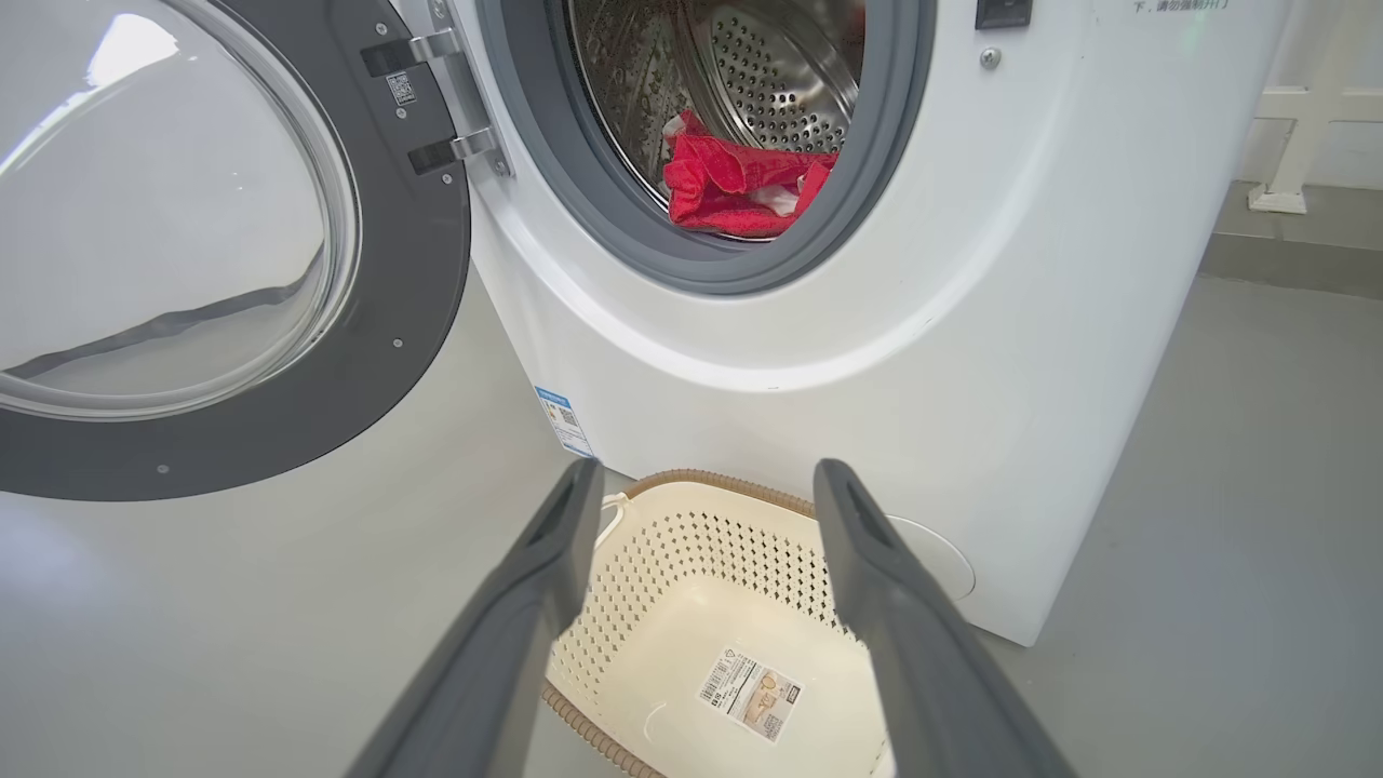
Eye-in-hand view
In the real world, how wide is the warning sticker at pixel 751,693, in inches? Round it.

2 in.

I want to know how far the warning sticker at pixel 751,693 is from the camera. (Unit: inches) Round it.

17 in.

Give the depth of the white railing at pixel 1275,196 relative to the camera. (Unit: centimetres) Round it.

67 cm.

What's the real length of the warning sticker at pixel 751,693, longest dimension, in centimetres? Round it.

7 cm.

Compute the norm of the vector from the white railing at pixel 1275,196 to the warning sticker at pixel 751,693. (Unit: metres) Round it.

0.93 m.

